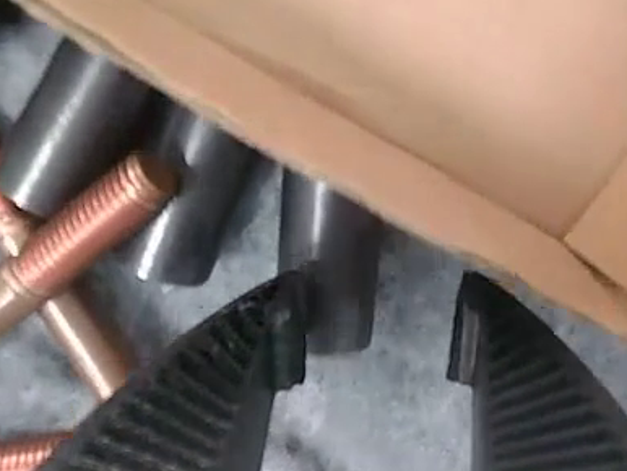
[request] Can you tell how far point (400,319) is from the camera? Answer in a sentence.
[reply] Its depth is about 15.0 cm.
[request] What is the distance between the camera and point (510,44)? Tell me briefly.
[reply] Somewhere near 14.1 cm.
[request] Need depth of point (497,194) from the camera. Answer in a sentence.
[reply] It's about 14.8 cm away.
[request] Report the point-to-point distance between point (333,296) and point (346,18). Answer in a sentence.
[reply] My estimate is 5.4 cm.
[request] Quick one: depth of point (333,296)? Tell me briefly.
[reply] Roughly 13.8 cm from the viewpoint.
